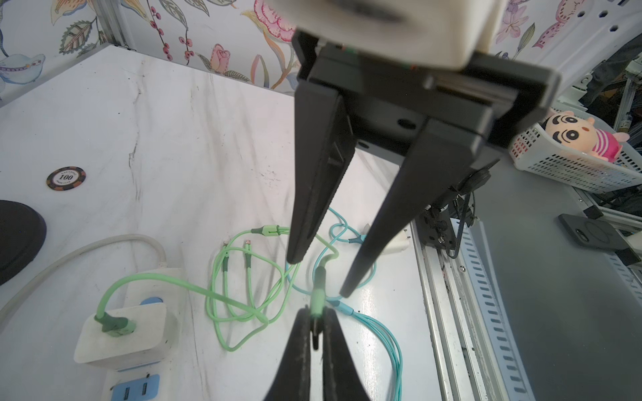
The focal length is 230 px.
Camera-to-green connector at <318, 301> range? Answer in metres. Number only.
0.10
